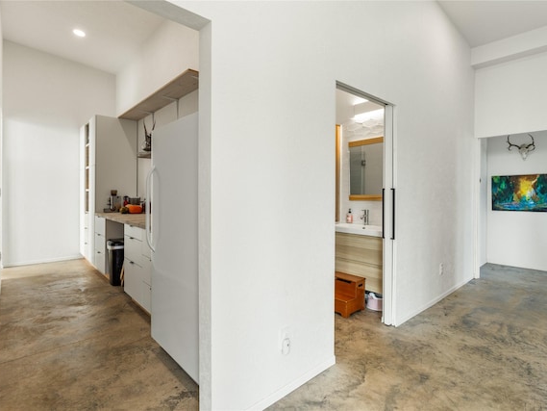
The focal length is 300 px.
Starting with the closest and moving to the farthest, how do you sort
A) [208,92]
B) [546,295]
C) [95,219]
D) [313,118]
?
[208,92] < [313,118] < [546,295] < [95,219]

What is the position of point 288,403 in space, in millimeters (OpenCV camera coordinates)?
(87, 1154, 1764)

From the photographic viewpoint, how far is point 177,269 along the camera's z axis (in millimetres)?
1983

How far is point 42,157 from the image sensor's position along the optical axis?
16.2 ft

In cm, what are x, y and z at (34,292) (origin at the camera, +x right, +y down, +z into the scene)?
(-290, 104, 354)

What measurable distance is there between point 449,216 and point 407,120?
1485 millimetres

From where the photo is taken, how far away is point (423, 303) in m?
3.21

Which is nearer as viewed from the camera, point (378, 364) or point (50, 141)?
point (378, 364)

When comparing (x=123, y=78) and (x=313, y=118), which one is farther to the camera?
(x=123, y=78)

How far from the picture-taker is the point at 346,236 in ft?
11.4

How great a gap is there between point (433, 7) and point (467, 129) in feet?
5.51

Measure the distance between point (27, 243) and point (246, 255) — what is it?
200 inches

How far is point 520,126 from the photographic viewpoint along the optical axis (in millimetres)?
4079

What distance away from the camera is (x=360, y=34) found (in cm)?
235

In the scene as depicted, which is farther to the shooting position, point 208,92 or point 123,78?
point 123,78

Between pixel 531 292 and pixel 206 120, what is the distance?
4.50 meters

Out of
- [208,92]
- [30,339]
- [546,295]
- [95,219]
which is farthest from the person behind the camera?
[95,219]

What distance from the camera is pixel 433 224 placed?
3.36m

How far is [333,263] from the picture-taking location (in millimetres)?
2168

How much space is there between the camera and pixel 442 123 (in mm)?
3529

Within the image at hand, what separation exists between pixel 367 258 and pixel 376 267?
13 cm

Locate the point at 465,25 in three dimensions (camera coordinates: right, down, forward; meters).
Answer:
(2.31, -2.17, 3.73)

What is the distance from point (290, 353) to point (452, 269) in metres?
2.86
